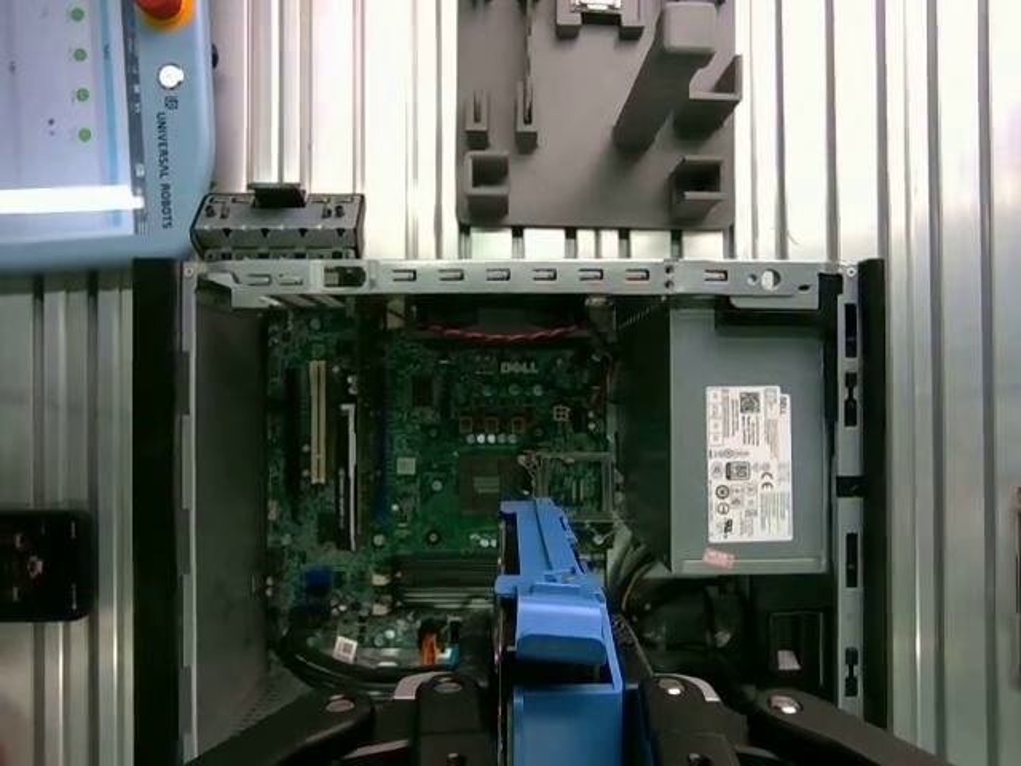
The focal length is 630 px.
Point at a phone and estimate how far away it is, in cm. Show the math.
Position in the image: (48, 546)
Edge pixels: (47, 511), (47, 621)
Size in pixels = 621 - 511 = 110 px
Physical size ≈ 8.0 cm
Depth = focal length * physical size / size in pixels = 630 * 8.0 / 110 = 45.8 cm
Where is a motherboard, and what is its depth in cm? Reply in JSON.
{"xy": [409, 426], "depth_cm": 45.2}
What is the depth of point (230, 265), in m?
0.296
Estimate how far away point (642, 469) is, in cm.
37.7
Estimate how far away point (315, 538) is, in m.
0.450
